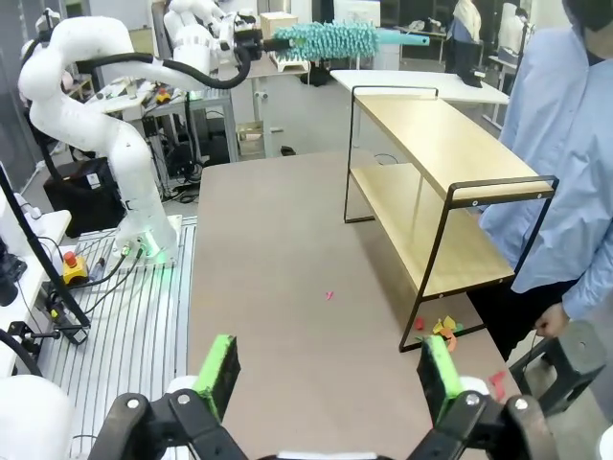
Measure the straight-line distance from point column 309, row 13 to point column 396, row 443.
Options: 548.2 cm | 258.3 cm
548.2 cm
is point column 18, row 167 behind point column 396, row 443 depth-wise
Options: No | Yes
Yes
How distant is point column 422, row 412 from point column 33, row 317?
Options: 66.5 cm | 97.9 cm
97.9 cm
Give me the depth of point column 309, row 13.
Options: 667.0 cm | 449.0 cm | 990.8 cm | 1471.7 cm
449.0 cm
